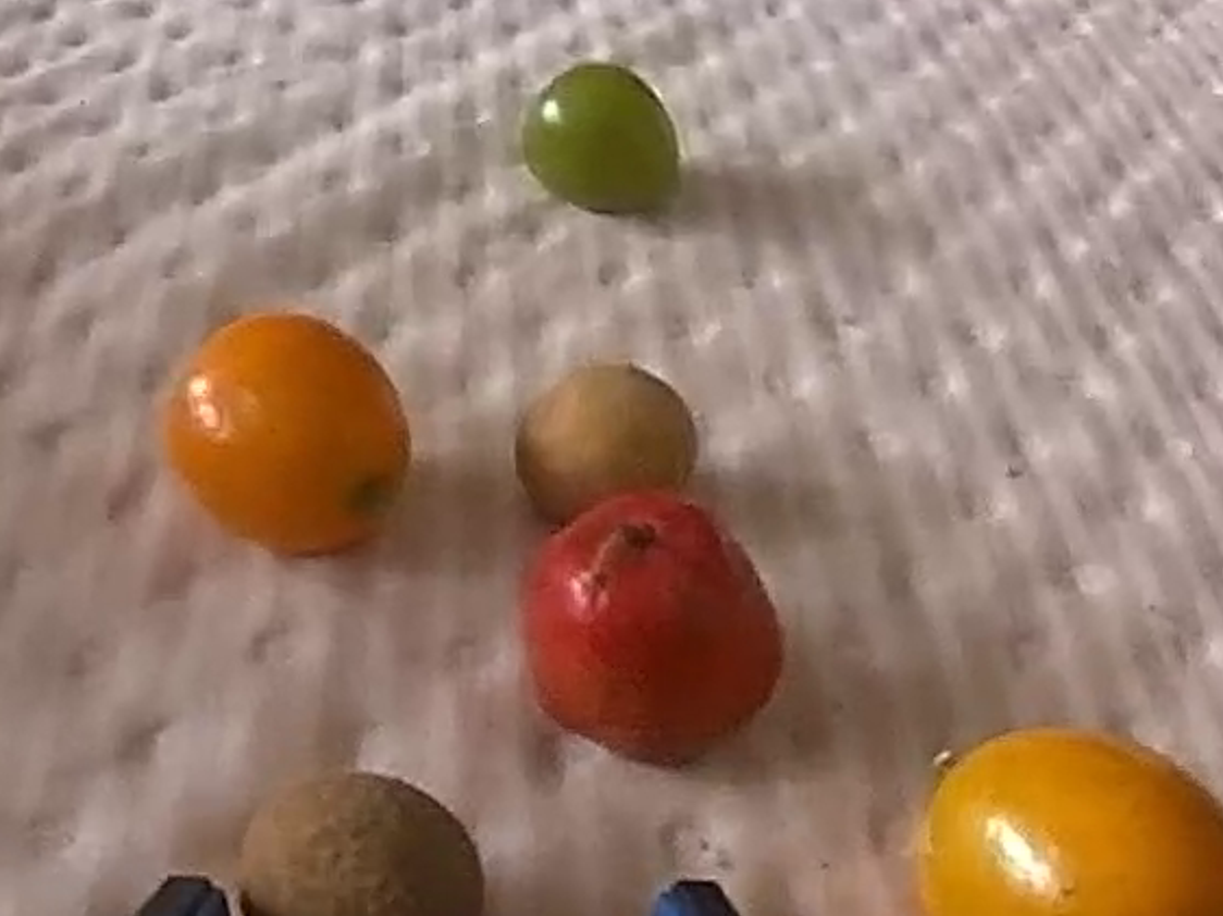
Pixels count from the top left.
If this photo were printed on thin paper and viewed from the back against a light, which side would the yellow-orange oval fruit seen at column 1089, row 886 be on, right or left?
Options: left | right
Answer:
left
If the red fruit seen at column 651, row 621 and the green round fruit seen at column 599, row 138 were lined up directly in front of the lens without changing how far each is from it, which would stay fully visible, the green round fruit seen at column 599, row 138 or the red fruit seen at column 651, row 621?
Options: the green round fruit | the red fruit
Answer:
the red fruit
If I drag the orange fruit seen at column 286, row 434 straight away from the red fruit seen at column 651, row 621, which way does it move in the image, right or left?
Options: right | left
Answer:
left
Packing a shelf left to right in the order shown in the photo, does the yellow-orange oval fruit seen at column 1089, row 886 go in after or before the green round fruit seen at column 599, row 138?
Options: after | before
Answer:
after
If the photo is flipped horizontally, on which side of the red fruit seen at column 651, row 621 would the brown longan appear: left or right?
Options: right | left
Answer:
right
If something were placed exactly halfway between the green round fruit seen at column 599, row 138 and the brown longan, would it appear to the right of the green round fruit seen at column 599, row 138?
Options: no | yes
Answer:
no
